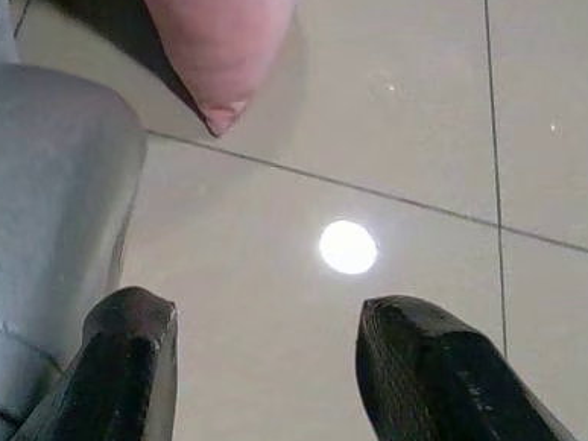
Is the separation between the point at (391, 356) and the camera under 10 centimeters?
[A] No
[B] Yes
=> B
Is the separation between the point at (315, 254) and the camera under 30 centimeters?
[A] Yes
[B] No
=> B
Is the separation between the point at (572, 25) and the camera under 60 centimeters?
[A] No
[B] Yes
=> A
Is the separation between the point at (450, 69) and the camera under 60 centimeters?
[A] No
[B] Yes
=> A
Is the separation between the point at (369, 84) and the camera under 49 centimeters?
[A] No
[B] Yes
=> A
